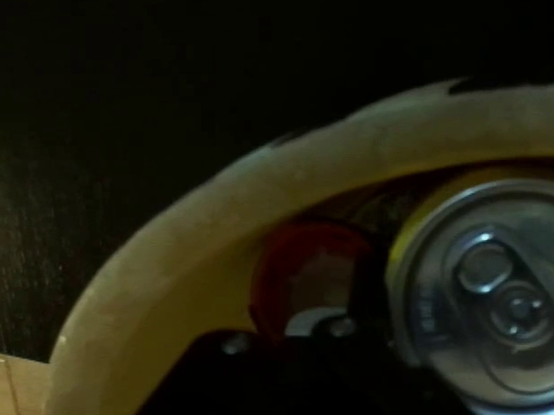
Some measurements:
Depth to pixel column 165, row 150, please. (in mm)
The depth is 328 millimeters.

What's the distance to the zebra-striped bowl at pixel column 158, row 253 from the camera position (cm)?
Looks like 15.4 centimeters.

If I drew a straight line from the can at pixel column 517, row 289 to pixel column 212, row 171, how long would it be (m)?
Estimated: 0.215 meters.

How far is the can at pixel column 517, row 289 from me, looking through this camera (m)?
Somewhere near 0.131 meters.

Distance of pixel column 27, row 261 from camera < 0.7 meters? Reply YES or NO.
YES.

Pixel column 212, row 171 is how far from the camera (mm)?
About 328 millimeters from the camera.

